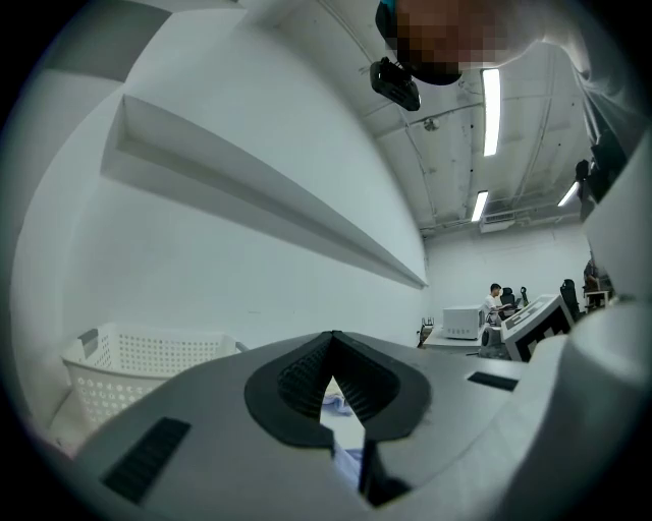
How far is point (346, 297) from me, looking through this camera?
[A] 195.3 centimeters [B] 91.0 centimeters

B

Now determine: point (410, 161) or point (425, 326), which is farther from the camera?
[A] point (410, 161) [B] point (425, 326)

B

Tell me the distance from the camera to point (364, 346).
[A] 15.9 centimeters [B] 7.8 centimeters

B

